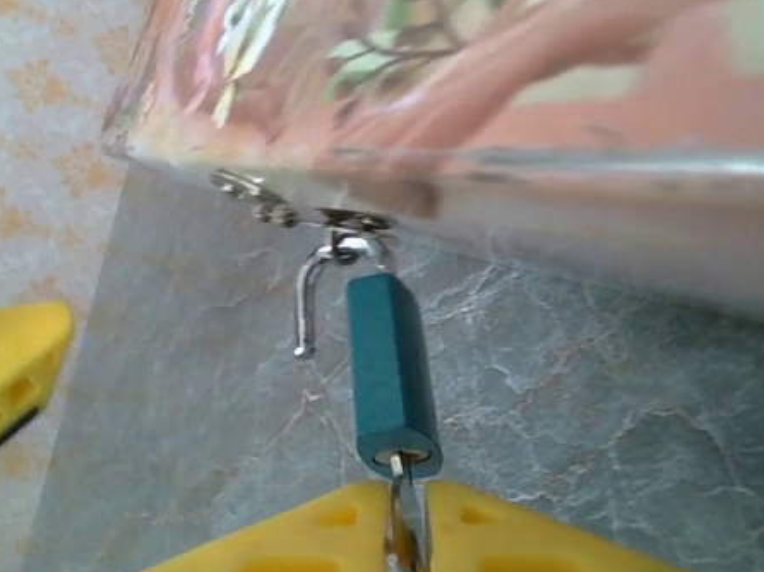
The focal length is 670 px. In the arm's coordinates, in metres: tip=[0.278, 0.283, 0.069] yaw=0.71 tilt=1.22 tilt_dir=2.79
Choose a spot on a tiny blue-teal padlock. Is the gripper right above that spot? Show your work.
Tiny blue-teal padlock: pixel (393, 389)
Spot straight below the gripper: (650, 537)
Gap right in the picture ≈ 0.008 m, after correcting for the viewing angle (in raw pixels, the point is left of the landing spot)
Gap up in the picture ≈ 0.013 m
Picture right, in the arm's axes = (cos(yaw), sin(yaw)) = (cos(0.71), sin(0.71)) = (0.758, 0.652)
Picture up, in the arm's axes = (-sin(yaw), cos(yaw)) = (-0.652, 0.758)
Move = gap right × picture right + gap up × picture up = 0.008 × (0.758, 0.652) + 0.013 × (-0.652, 0.758) = (-0.002, 0.015) m
New position = tip + move = (0.278, 0.283) + (-0.002, 0.015) = (0.276, 0.298) m
Length of the move = √((-0.002)² + 0.015²) = 0.015 m
Lined up (within 0.02 m)? 0.015 < 0.02, so yes
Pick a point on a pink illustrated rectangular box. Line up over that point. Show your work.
Pink illustrated rectangular box: pixel (386, 41)
Spot straight below the gripper: (650, 537)
Gap right in the picture ≈ 0.035 m, after correcting for the viewing angle (in raw pixels, the point is left of the landing spot)
Gap up in the picture ≈ 0.041 m
Picture right, in the arm's axes = (cos(yaw), sin(yaw)) = (cos(0.71), sin(0.71)) = (0.758, 0.652)
Picture up, in the arm's axes = (-sin(yaw), cos(yaw)) = (-0.652, 0.758)
Move = gap right × picture right + gap up × picture up = 0.035 × (0.758, 0.652) + 0.041 × (-0.652, 0.758) = (0.000, 0.054) m
New position = tip + move = (0.278, 0.283) + (0.000, 0.054) = (0.278, 0.337) m
Length of the move = √(0.000² + 0.054²) = 0.054 m
Lined up before the move (within 0.02 m)? 0.054 ≥ 0.02, so no
